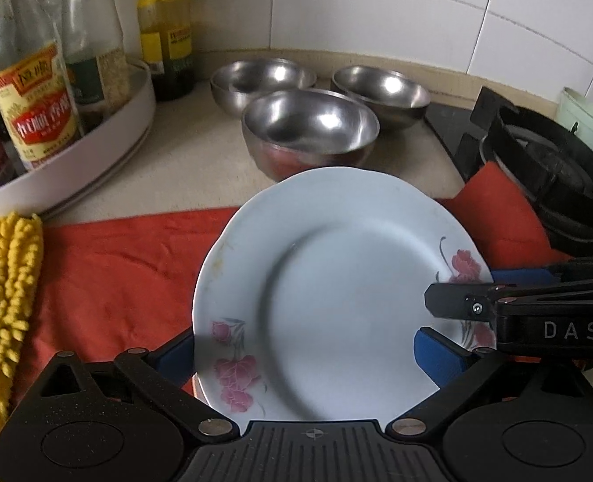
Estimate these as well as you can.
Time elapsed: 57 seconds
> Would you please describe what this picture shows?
A black gripper with blue pads is at a white plate with pink flowers, with a red cloth, three metal bowls and some bottles on the counter behind it.
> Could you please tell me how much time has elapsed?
The time elapsed is 57 seconds.
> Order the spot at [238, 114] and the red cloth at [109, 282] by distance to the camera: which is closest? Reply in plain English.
The red cloth at [109, 282], it seems.
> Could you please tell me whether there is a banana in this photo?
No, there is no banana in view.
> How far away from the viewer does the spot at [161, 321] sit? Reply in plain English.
194 mm.
